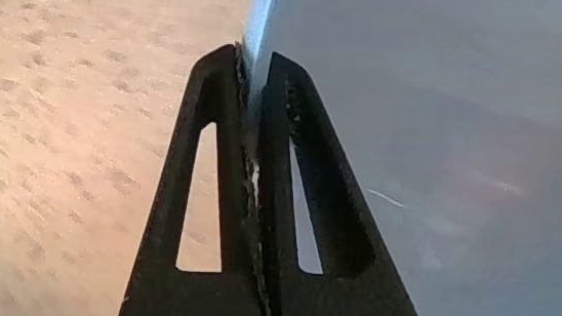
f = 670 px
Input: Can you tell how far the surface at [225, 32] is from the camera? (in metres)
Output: 0.19
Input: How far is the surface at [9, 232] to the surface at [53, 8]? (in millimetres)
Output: 68
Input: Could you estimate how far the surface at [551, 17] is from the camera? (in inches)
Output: 8
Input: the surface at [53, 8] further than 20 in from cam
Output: nope
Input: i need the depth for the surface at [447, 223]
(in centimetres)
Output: 20
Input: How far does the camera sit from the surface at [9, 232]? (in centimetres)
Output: 19
